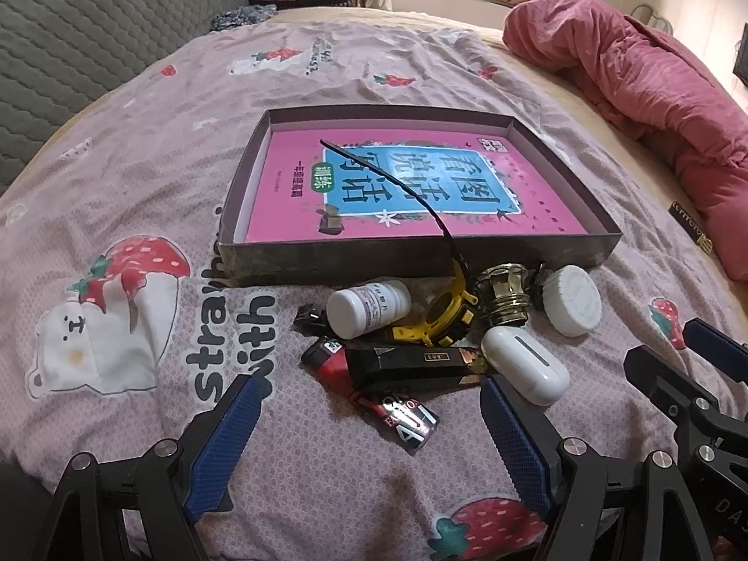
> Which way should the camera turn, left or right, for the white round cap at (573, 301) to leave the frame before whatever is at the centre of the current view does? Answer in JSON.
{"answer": "left"}
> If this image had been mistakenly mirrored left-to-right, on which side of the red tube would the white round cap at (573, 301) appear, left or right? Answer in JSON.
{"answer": "left"}
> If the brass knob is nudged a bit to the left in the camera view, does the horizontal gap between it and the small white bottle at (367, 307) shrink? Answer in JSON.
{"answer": "yes"}
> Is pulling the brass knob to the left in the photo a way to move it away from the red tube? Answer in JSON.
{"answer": "no"}
